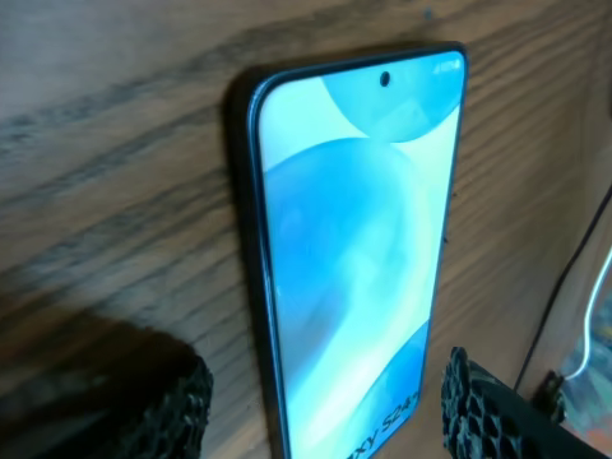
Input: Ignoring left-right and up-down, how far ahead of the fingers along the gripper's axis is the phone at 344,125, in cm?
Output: 2.1 cm
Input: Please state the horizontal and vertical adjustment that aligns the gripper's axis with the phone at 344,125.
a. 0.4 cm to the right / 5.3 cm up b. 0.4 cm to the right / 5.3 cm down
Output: a
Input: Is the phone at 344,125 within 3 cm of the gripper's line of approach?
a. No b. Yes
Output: a
